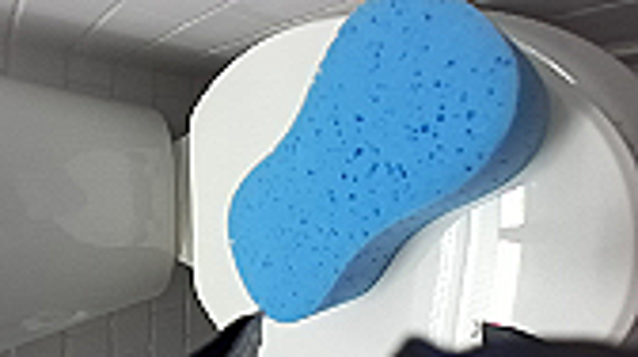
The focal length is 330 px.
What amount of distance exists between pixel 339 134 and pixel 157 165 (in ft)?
1.39

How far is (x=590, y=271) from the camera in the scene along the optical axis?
15.9cm

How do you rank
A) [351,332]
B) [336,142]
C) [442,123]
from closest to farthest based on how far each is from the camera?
[442,123] → [336,142] → [351,332]

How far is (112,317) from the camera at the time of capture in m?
0.66

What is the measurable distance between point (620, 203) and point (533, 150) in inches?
1.68

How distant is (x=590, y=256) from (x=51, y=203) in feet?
1.79

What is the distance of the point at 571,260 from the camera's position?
0.16 metres

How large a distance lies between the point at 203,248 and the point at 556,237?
1.300 ft

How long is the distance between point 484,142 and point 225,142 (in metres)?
0.32

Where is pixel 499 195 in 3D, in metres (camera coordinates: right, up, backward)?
(0.107, -0.008, -0.186)

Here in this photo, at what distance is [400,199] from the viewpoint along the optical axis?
0.17 m

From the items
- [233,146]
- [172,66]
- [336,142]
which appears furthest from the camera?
[172,66]

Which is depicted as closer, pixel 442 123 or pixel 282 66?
pixel 442 123

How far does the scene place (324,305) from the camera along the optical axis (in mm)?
212

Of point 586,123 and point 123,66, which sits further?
point 123,66

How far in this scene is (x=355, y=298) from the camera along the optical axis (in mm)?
237

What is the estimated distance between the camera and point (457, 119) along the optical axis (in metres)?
0.15

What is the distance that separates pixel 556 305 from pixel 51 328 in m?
0.61

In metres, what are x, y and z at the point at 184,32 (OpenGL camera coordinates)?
(-0.175, 0.208, -0.461)

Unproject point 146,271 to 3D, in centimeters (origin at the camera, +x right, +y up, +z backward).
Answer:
(-26.4, -14.5, -53.3)

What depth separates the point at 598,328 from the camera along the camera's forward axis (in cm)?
15.8

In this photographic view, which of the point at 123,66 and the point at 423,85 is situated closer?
the point at 423,85

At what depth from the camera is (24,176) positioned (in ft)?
1.36
